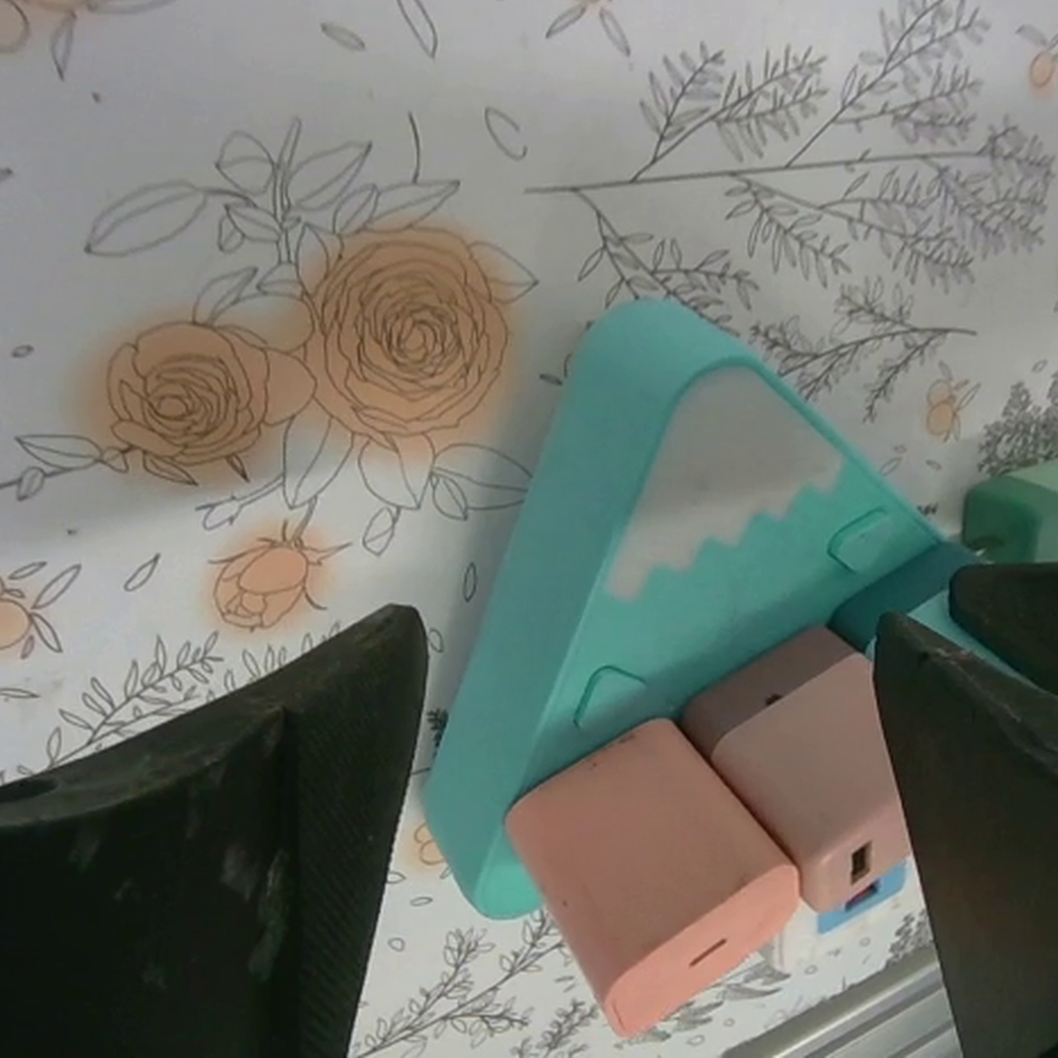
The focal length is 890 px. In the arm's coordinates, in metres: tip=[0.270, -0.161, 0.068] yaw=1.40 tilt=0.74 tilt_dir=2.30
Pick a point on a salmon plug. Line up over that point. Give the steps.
Salmon plug: pixel (649, 866)
Where the gripper would land: (601, 593)
Offset right in the picture ≈ -0.001 m
Offset up in the picture ≈ -0.049 m
Picture right, in the arm's axes = (cos(yaw), sin(yaw)) = (cos(1.40), sin(1.40)) = (0.170, 0.985)
Picture up, in the arm's axes = (-sin(yaw), cos(yaw)) = (-0.985, 0.170)
Move = offset right · picture right + offset up · picture up = -0.001 · (0.170, 0.985) + (-0.049) · (-0.985, 0.170) = (0.048, -0.009) m
New position = tip + move = (0.270, -0.161) + (0.048, -0.009) = (0.318, -0.170) m
Length of the move = √(0.048² + (-0.009)²) = 0.049 m
Lined up before the move (within 0.02 m)? 0.049 ≥ 0.02, so no
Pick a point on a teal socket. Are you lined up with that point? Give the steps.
Teal socket: pixel (626, 492)
Where the gripper would land: (601, 593)
Offset right in the picture ≈ 0.003 m
Offset up in the picture ≈ 0.019 m
Picture right, in the arm's axes = (cos(yaw), sin(yaw)) = (cos(1.40), sin(1.40)) = (0.170, 0.985)
Picture up, in the arm's axes = (-sin(yaw), cos(yaw)) = (-0.985, 0.170)
Move = offset right · picture right + offset up · picture up = 0.003 · (0.170, 0.985) + 0.019 · (-0.985, 0.170) = (-0.018, 0.006) m
New position = tip + move = (0.270, -0.161) + (-0.018, 0.006) = (0.252, -0.155) m
Length of the move = √((-0.018)² + 0.006²) = 0.019 m
Lined up (within 0.02 m)? 0.019 < 0.02, so yes
